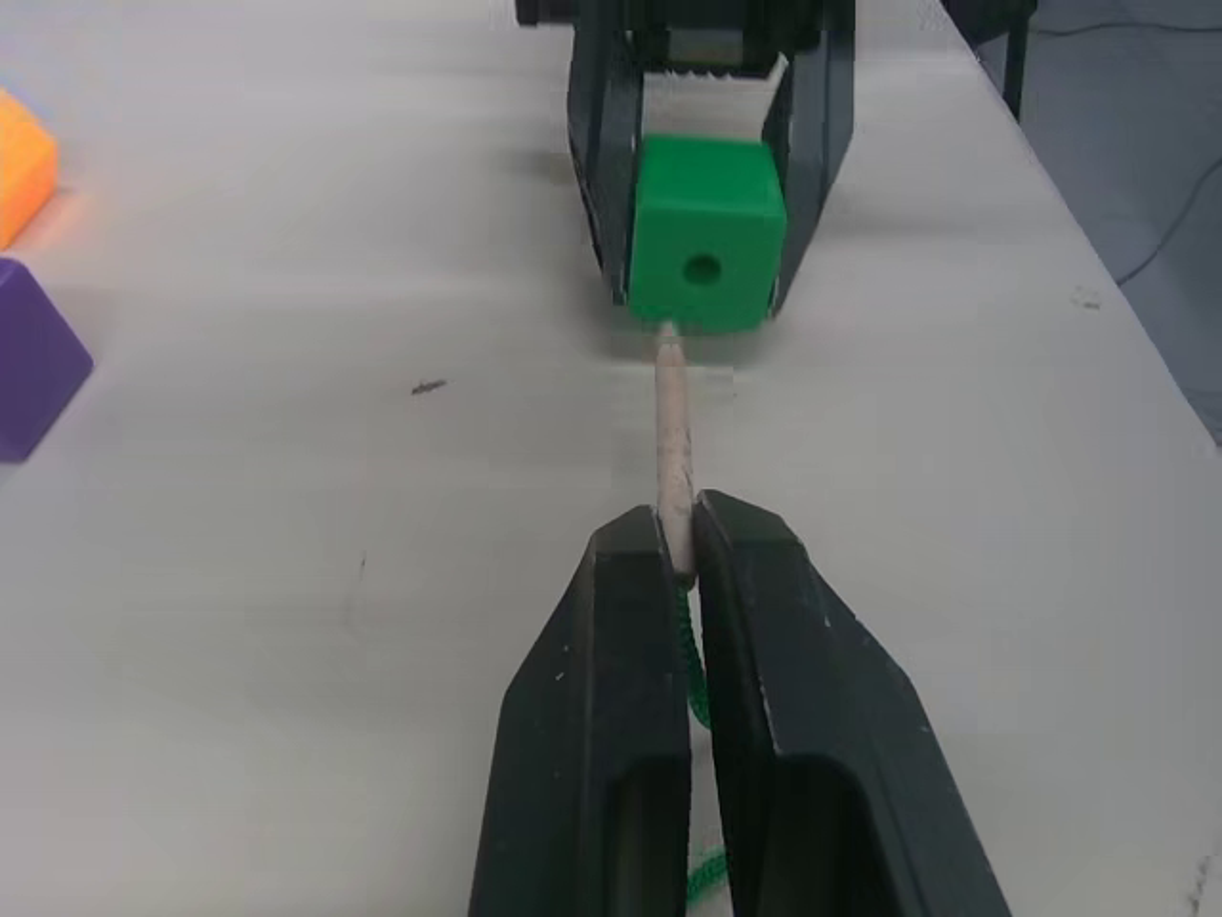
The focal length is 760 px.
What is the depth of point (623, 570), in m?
0.076
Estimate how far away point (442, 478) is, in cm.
14.4
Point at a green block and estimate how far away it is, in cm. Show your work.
Pixel: (711, 201)
Edges: (701, 331), (716, 141)
Apparent size = √((716 - 701)² + (331 - 141)²) = 191 px
Actual size ≈ 3.8 cm
Depth = focal length × actual size / apparent size = 760 × 3.8 / 191 = 15.1 cm
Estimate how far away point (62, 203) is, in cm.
20.5
